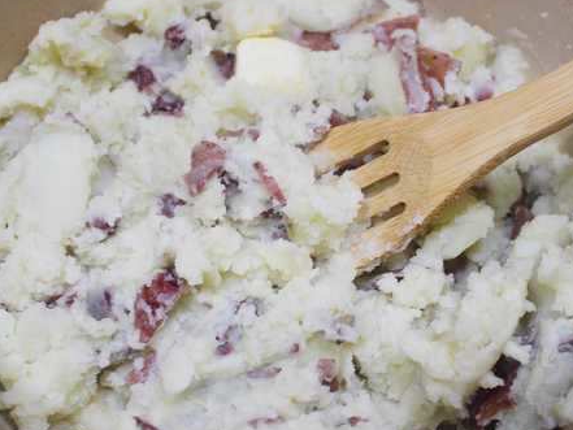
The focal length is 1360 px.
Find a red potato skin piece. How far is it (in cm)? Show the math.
Location: (204, 165)
Edge pixels: (190, 194), (216, 143)
Size in the image = √((216 - 190)² + (194 - 143)²) = 57 px
Real size ≈ 1.9 cm
Distance from the camera = focal length · real size / size in the image = 1360 · 1.9 / 57 = 45.3 cm
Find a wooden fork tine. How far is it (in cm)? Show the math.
Location: (383, 238)
Edge pixels: (355, 257), (415, 217)
Size in the image = √((415 - 355)² + (257 - 217)²) = 72 px
Real size ≈ 2.3 cm
Distance from the camera = focal length · real size / size in the image = 1360 · 2.3 / 72 = 43.4 cm
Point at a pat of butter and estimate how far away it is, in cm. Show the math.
Location: (274, 68)
Edge pixels: (237, 48), (311, 87)
Size in the image = √((311 - 237)² + (87 - 48)²) = 84 px
Real size ≈ 2.9 cm
Distance from the camera = focal length · real size / size in the image = 1360 · 2.9 / 84 = 47.0 cm
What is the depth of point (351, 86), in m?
0.47
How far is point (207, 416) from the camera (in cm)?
41.3
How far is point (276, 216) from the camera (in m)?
0.44
